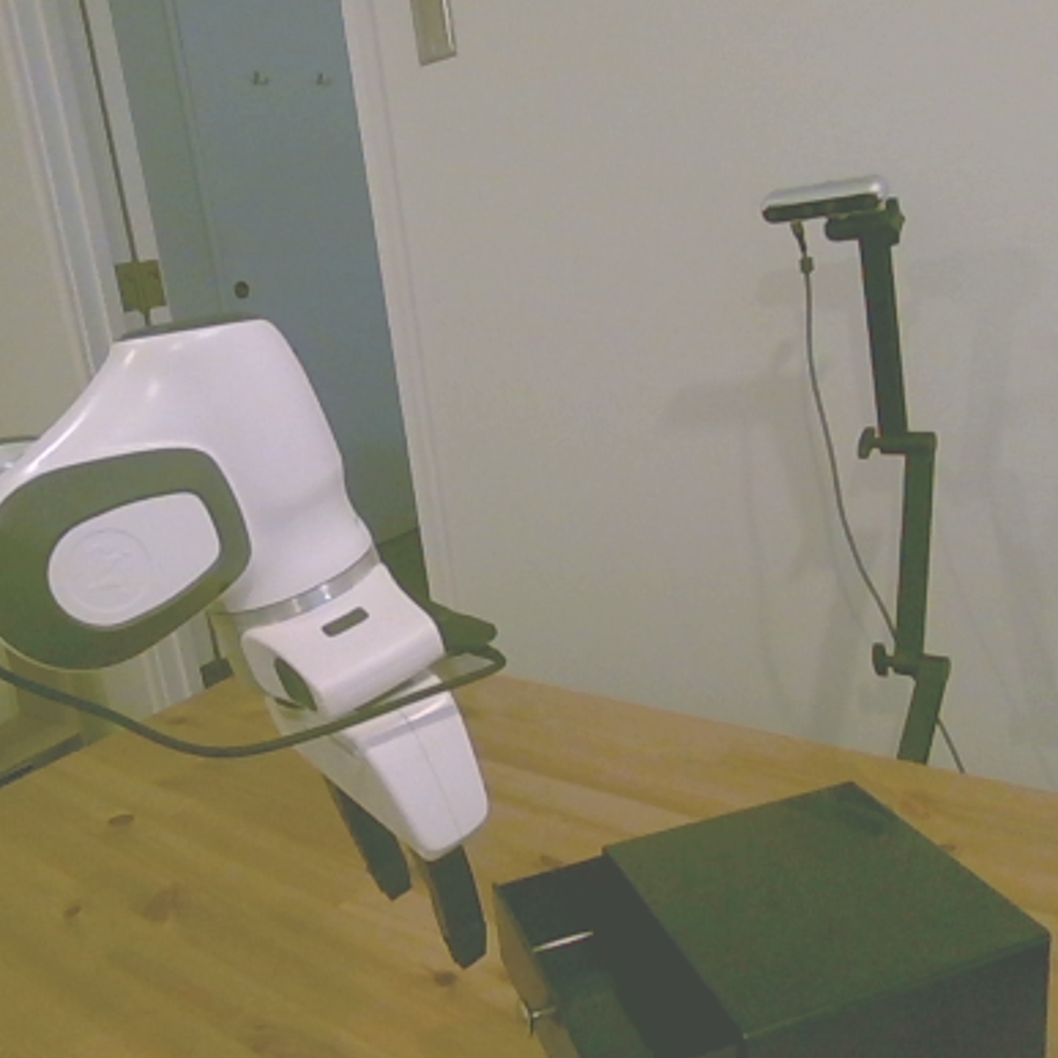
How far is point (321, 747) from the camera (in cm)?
56.7
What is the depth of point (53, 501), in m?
0.42
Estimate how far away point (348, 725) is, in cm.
47.0
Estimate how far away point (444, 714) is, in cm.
47.9
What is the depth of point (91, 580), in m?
0.43
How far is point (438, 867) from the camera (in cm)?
52.7
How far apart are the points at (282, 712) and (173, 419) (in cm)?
21.5
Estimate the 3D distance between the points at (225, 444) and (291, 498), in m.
0.04
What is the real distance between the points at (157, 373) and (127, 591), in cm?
9.5
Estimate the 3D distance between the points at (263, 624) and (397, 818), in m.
0.11
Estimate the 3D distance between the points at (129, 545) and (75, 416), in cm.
6.8
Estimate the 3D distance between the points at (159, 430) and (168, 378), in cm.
2.3
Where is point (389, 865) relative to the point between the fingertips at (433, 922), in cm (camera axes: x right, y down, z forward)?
-2.7, -2.3, 2.8
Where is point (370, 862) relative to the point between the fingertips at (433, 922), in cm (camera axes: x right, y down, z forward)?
-3.7, -2.6, 2.2
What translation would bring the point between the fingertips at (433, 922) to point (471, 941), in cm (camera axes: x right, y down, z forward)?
2.2, -0.7, -4.6
